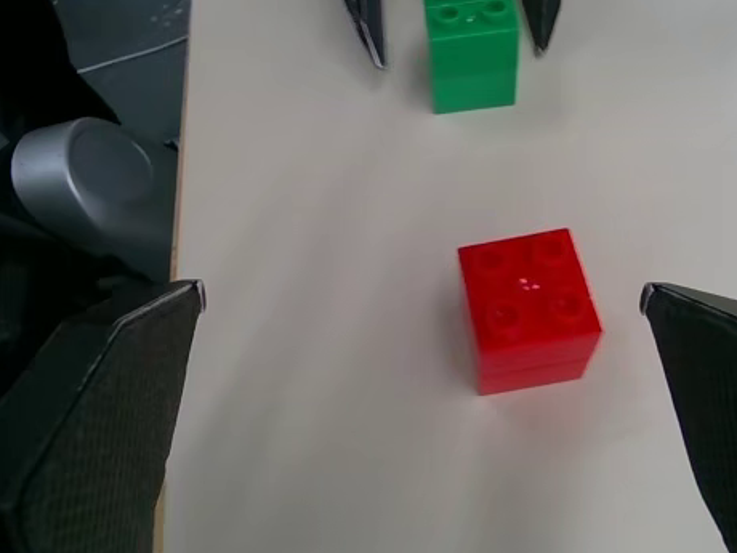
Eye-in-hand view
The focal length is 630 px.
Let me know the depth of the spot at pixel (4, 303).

It's about 30.8 cm away.

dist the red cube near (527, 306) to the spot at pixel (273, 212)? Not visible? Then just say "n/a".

It's about 11.1 cm.

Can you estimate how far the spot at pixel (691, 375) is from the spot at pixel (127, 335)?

roughly 7.6 cm

